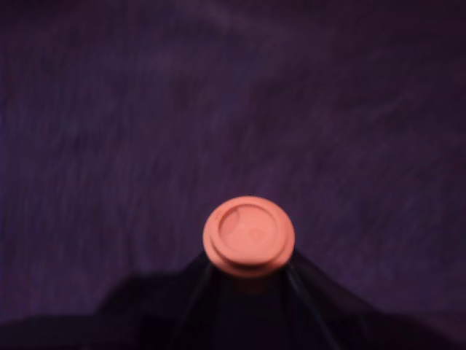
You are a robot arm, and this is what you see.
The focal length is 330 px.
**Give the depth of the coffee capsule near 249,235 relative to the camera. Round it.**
0.09 m

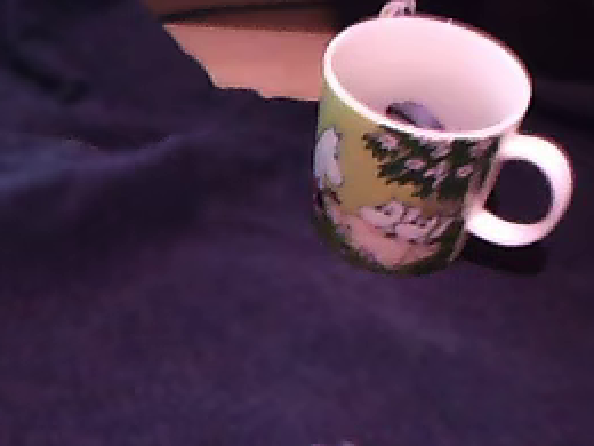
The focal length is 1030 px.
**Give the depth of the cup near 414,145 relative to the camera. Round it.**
0.38 m

